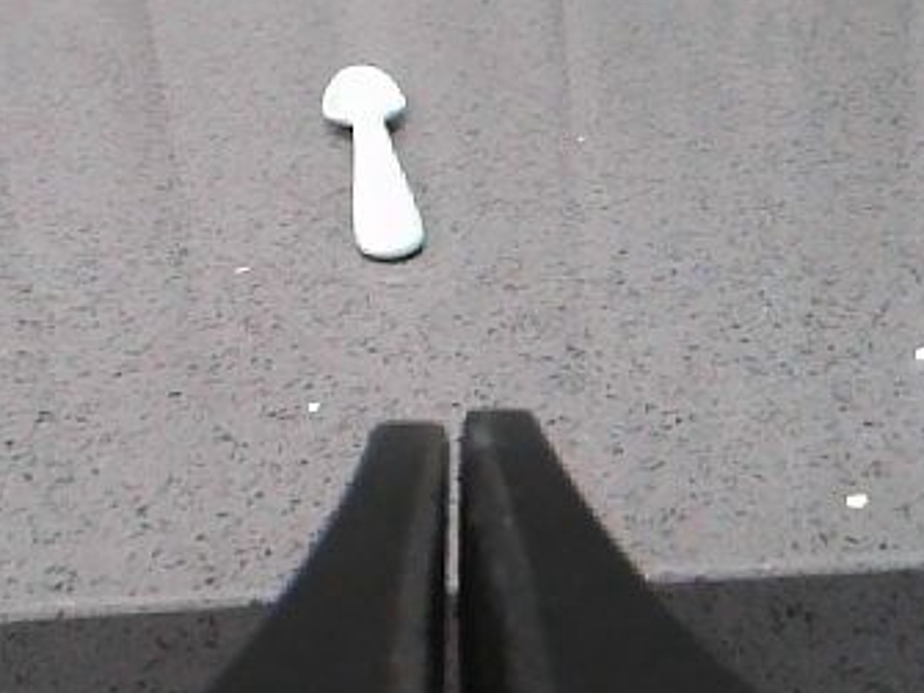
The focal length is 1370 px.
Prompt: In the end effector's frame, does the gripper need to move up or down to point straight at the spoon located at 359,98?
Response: Down.

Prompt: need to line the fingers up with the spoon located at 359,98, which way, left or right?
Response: Left.

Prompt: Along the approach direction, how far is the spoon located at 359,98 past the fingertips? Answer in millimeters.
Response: 408 mm.

